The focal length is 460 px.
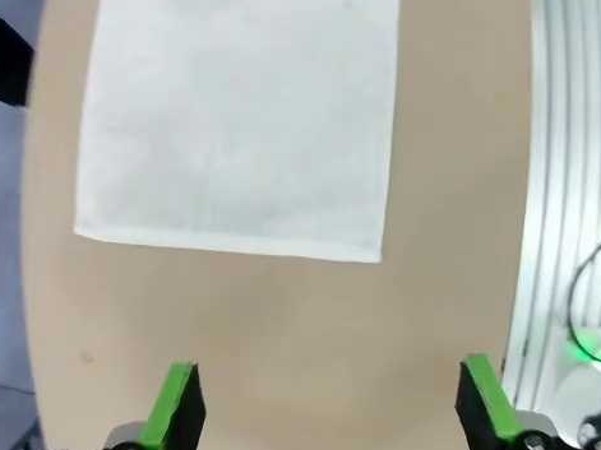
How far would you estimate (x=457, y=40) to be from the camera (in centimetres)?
44.0

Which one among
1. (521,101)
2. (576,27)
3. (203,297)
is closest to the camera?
(521,101)

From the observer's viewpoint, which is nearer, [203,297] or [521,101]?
[521,101]

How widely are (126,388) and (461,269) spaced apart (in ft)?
1.381

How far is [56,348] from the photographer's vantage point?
53.8 centimetres

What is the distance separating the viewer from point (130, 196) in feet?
1.648

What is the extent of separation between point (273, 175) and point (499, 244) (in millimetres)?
247

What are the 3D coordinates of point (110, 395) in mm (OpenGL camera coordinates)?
(-246, -215, -532)

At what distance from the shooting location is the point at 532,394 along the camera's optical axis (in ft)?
1.959

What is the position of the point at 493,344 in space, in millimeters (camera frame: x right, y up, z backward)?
(208, -130, -461)

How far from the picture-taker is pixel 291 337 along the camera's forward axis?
0.491 m

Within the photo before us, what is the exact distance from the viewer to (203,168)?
488mm

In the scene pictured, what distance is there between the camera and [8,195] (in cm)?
153.1

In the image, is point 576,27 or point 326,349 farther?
point 576,27

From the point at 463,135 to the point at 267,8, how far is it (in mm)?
249

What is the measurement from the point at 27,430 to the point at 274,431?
1.742m

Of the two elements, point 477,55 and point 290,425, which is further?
point 290,425

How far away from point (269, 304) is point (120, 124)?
26.5cm

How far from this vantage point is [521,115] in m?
0.438

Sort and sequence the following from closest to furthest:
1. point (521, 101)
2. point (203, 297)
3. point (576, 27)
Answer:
point (521, 101) < point (203, 297) < point (576, 27)

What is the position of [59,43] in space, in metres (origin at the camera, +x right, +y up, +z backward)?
(-0.307, 0.230, -0.502)

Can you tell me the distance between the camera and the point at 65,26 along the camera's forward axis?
1.638ft

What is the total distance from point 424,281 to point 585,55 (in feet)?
1.371
